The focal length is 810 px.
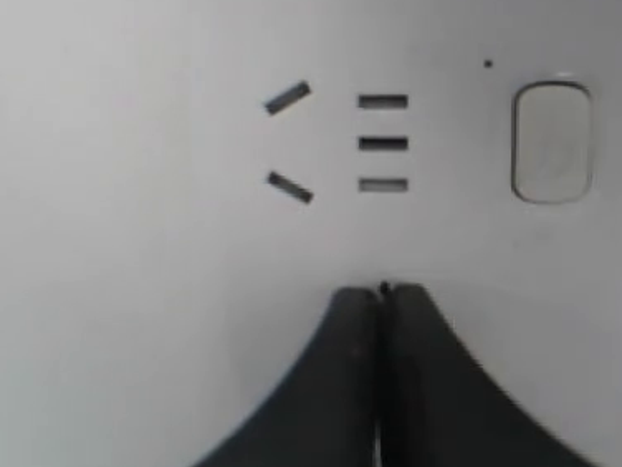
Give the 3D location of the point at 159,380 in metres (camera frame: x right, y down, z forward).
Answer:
(-0.029, 0.028, 0.165)

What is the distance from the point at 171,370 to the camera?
6.45 inches

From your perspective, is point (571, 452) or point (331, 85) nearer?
point (571, 452)

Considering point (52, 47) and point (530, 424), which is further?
point (52, 47)

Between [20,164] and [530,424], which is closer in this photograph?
[530,424]

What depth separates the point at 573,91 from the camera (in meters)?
0.119

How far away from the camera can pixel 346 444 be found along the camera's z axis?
7.6 centimetres

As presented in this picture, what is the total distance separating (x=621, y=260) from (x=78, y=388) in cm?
10.6

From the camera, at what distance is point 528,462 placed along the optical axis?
72mm

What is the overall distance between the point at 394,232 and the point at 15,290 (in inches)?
3.12

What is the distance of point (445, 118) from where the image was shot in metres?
0.122

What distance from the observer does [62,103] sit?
0.153m

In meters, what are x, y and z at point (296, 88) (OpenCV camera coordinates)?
(-0.002, -0.022, 0.124)

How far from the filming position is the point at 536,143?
12.1 cm

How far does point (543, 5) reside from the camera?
0.382 ft

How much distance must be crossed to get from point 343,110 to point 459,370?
49mm

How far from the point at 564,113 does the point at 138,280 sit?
86 mm

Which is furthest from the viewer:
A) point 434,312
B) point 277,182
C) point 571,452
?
point 277,182

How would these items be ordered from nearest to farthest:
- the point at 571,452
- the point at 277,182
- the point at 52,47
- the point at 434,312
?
the point at 571,452
the point at 434,312
the point at 277,182
the point at 52,47

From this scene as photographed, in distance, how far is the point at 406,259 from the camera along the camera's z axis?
0.422 ft

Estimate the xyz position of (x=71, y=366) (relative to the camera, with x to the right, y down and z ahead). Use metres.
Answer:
(-0.046, 0.026, 0.166)

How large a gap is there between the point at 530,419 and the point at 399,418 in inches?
0.65
